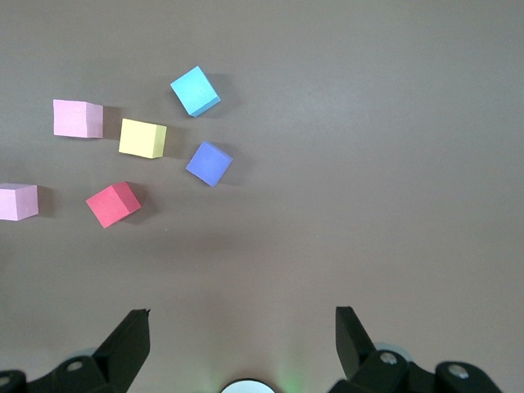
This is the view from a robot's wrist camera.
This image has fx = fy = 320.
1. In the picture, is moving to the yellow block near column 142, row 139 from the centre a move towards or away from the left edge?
towards
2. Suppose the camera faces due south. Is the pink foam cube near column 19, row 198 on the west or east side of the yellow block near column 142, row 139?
east
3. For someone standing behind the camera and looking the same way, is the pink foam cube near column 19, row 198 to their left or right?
left
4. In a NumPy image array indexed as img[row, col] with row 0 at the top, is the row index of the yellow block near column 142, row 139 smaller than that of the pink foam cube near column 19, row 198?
yes
